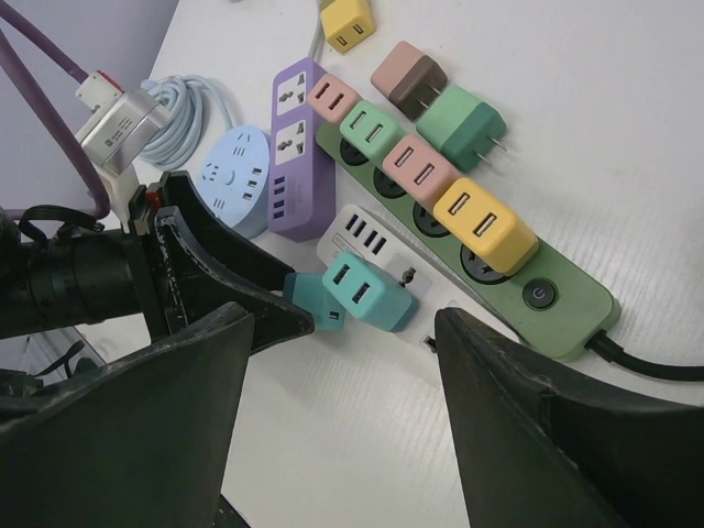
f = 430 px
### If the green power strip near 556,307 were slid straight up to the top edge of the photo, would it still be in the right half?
yes

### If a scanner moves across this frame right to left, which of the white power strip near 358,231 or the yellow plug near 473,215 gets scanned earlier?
the yellow plug

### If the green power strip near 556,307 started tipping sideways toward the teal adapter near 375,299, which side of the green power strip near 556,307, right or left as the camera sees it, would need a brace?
left

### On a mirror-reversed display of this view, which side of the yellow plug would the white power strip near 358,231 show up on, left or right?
right

